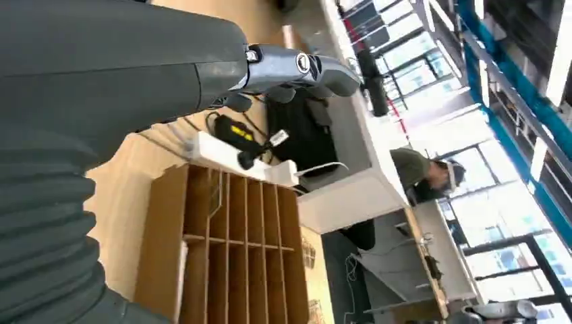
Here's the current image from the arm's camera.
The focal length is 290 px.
what is distance of the surface at 361,214 to the camera
Give it in metres.
It's 0.747 m away.
Distance from camera: which is greater, the surface at 399,202 or the surface at 293,292?
The surface at 399,202 is more distant.
From where this photo was taken, how far away is the surface at 367,63 in metres?
0.795 m.
For the surface at 270,223 and the surface at 207,232, whose distance to the camera is larger?
The surface at 270,223 is deeper.
